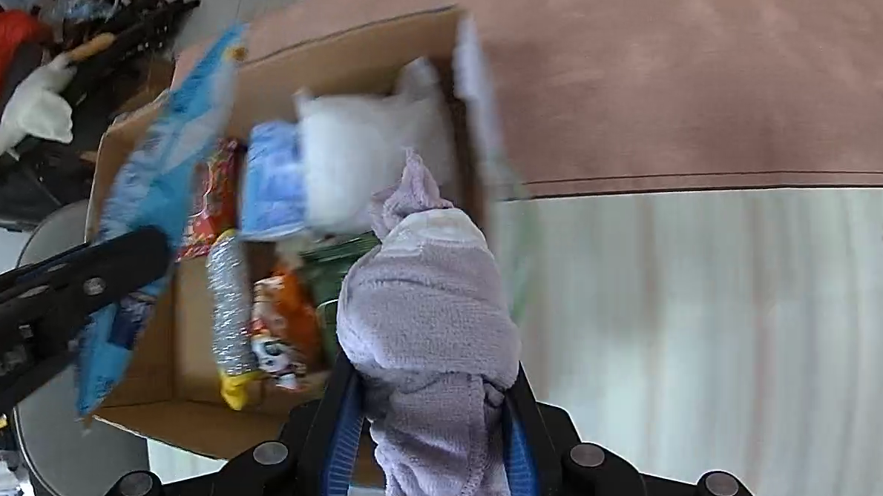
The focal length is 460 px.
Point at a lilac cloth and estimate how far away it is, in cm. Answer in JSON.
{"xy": [431, 325], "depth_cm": 10.0}
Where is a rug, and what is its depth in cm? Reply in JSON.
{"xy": [728, 81], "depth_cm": 26.9}
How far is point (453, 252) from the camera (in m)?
0.11
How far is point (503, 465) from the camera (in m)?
0.10
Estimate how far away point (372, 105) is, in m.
0.27
